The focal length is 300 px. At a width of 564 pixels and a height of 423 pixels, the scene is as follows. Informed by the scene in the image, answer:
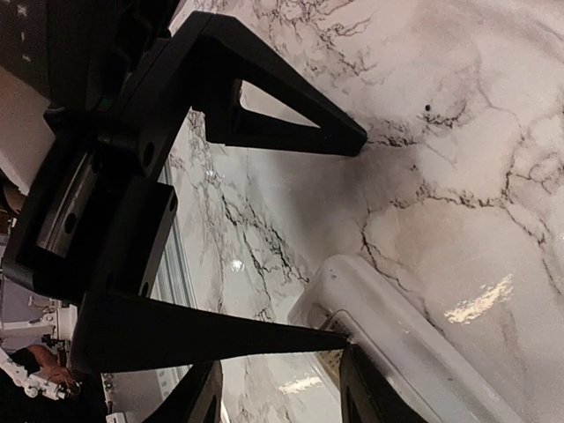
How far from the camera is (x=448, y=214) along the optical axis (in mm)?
99

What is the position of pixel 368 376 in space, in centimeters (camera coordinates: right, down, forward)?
(2.6, 4.7, 7.4)

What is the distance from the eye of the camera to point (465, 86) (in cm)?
9.6

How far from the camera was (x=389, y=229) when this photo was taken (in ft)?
0.384

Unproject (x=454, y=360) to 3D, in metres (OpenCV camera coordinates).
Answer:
(0.058, 0.049, 0.078)

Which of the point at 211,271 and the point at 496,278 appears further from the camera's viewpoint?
the point at 211,271

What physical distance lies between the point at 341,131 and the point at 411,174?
34 millimetres

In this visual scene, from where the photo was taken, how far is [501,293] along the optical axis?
7.9 cm

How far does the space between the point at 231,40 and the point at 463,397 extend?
143mm

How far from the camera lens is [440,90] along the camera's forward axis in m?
0.105

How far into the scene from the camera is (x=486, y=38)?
0.089 metres

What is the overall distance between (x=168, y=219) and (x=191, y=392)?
0.075 meters

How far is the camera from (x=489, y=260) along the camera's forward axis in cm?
8.5

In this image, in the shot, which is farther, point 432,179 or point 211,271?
point 211,271

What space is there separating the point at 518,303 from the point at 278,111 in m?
0.161

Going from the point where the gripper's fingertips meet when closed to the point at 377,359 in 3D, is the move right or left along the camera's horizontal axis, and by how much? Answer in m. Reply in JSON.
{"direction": "right", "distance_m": 0.031}

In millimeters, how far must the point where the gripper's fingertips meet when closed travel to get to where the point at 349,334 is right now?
25

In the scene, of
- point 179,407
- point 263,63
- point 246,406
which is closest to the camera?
point 179,407

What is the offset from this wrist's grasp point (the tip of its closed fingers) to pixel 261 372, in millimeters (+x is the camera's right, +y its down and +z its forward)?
(-10, 44, 67)

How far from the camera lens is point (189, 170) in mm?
269

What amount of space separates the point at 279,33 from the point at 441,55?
12.7 centimetres

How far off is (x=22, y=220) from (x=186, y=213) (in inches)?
7.89

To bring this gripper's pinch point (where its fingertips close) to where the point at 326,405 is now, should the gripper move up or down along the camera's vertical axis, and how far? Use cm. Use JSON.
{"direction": "down", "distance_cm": 4.3}

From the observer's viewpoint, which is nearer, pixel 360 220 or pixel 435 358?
pixel 435 358

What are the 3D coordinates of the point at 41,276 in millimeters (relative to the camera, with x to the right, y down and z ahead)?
(-60, 17, 61)

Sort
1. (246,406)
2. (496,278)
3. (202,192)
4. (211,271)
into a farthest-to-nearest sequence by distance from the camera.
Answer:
1. (202,192)
2. (211,271)
3. (246,406)
4. (496,278)

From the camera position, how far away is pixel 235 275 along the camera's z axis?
7.58 inches
